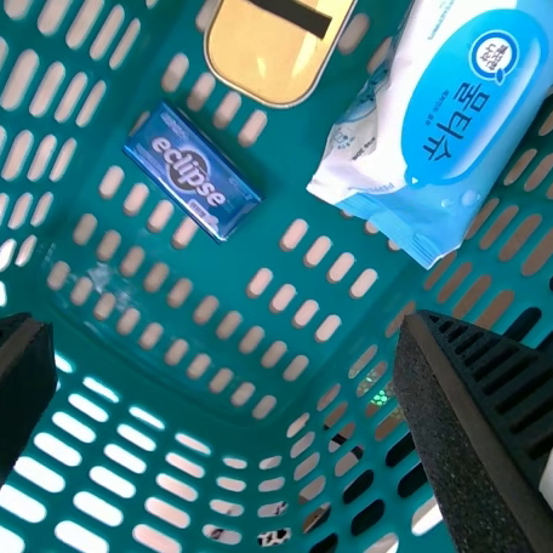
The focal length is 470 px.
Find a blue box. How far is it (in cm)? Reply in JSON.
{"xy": [192, 171], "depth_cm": 26.3}
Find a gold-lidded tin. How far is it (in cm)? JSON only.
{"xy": [274, 49], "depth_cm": 21.7}
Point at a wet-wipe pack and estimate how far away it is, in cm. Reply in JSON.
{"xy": [462, 117], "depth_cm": 21.6}
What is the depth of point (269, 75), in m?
0.220
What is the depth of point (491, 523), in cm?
6.9
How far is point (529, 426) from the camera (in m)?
0.076
